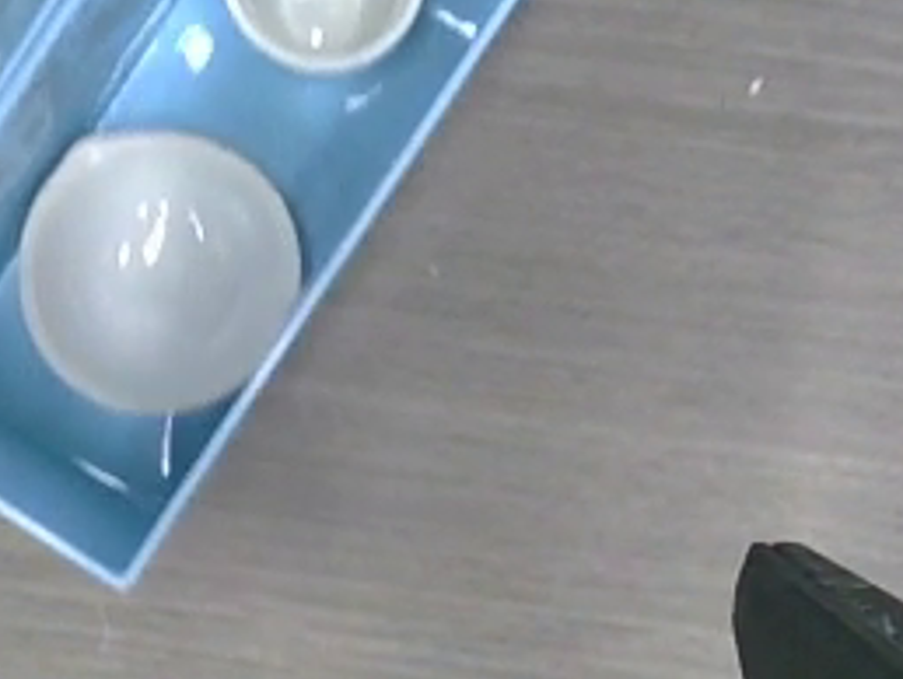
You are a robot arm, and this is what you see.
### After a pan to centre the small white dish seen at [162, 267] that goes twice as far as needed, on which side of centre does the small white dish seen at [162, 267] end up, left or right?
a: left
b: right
b

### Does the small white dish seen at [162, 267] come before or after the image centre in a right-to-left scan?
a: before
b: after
b

